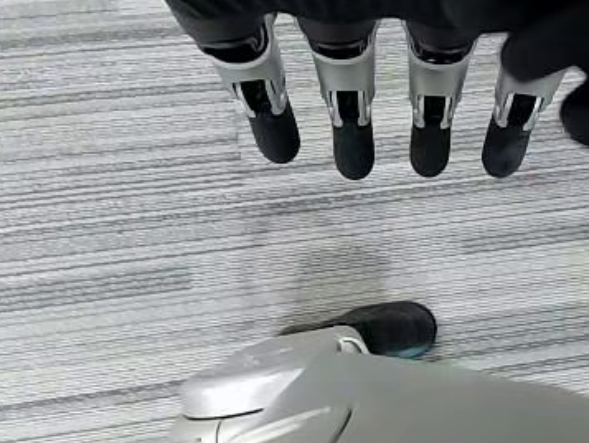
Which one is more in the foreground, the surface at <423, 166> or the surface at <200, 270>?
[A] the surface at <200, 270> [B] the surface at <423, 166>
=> [B] the surface at <423, 166>
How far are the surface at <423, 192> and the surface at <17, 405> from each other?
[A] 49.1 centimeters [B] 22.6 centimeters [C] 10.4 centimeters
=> [A] 49.1 centimeters
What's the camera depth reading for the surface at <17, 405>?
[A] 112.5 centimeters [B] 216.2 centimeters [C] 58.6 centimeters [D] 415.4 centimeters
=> [C] 58.6 centimeters
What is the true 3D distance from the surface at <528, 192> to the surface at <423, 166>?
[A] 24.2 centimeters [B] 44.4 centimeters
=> [B] 44.4 centimeters
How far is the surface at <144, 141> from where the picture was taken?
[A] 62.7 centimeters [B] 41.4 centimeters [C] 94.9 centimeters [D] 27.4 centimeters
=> [A] 62.7 centimeters
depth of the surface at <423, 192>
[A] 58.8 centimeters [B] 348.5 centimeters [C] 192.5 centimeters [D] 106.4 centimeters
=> [A] 58.8 centimeters
